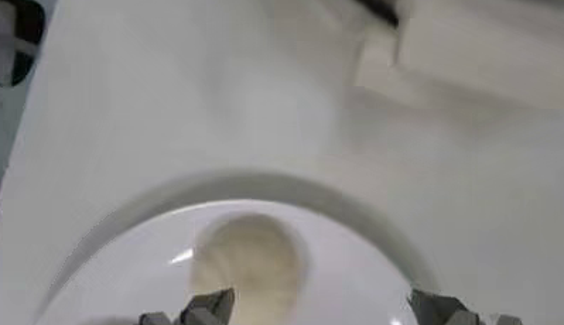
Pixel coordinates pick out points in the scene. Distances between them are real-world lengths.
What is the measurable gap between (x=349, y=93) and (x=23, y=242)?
28.0 centimetres

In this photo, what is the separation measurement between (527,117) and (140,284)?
346 millimetres

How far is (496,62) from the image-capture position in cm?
18.8

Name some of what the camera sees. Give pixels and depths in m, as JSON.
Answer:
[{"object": "plate", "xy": [311, 233], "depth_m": 0.345}, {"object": "bun", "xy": [249, 263], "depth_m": 0.338}]

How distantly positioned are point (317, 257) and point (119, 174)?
0.548 feet

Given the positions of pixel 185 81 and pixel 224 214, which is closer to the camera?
pixel 224 214

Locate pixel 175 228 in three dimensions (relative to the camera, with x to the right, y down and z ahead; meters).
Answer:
(-0.077, 0.048, 0.339)

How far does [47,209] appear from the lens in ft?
1.18

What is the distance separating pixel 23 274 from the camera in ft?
1.15

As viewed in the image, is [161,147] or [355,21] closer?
[355,21]

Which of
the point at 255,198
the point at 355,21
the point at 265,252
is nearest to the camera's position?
the point at 355,21

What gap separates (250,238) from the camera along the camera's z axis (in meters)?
0.34

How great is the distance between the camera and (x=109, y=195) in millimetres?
364

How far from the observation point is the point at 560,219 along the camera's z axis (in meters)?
0.38

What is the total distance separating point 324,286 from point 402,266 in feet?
0.22

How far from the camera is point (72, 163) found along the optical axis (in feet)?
1.20

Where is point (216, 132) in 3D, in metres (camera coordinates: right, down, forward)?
(-0.051, -0.024, 0.376)

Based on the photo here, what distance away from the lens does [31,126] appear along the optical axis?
1.210 ft
